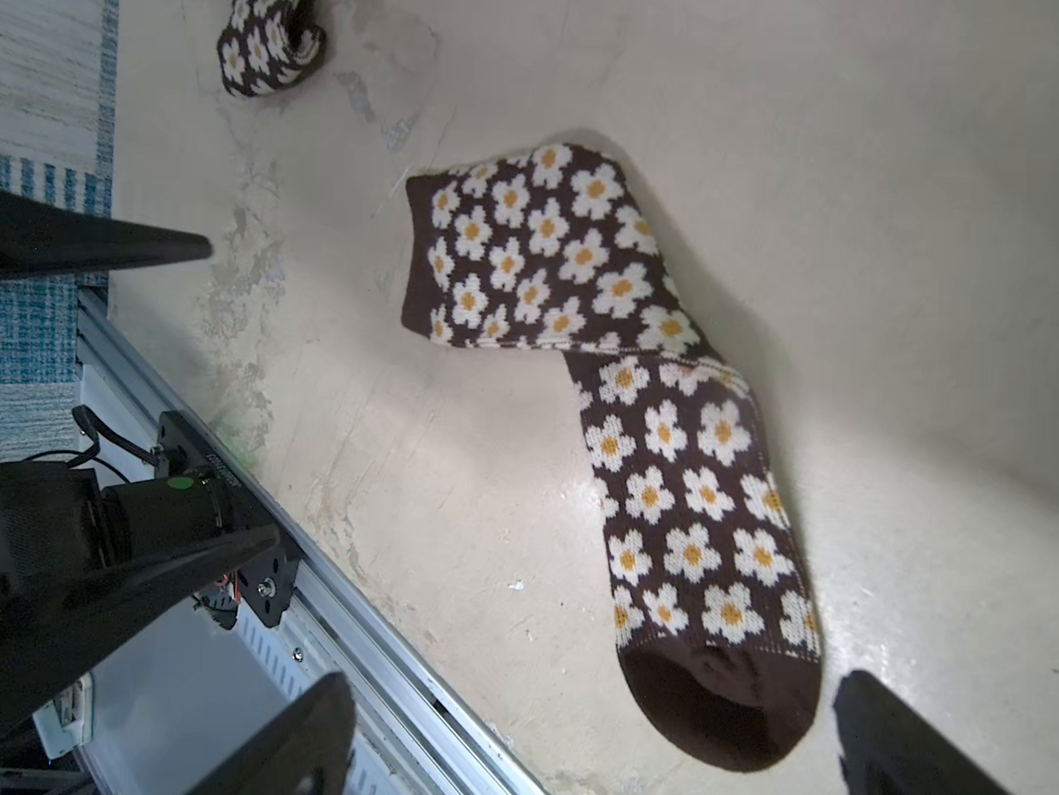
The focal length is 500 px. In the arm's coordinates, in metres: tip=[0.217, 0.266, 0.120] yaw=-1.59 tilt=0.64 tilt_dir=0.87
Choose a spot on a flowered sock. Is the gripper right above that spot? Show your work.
Flowered sock: pixel (537, 259)
Spot straight below the gripper: (739, 549)
Gap right in the picture ≈ -0.085 m
Gap up in the picture ≈ 0.107 m
Picture right, in the arm's axes = (cos(yaw), sin(yaw)) = (cos(-1.59), sin(-1.59)) = (-0.019, -1.000)
Picture up, in the arm's axes = (-sin(yaw), cos(yaw)) = (1.000, -0.019)
Move = gap right × picture right + gap up × picture up = -0.085 × (-0.019, -1.000) + 0.107 × (1.000, -0.019) = (0.109, 0.083) m
Target = tip + move = (0.217, 0.266) + (0.109, 0.083) = (0.326, 0.349) m
Distance to move = √(0.109² + 0.083²) = 0.137 m
Lined up (within 0.02 m)? 0.137 ≥ 0.02, so no
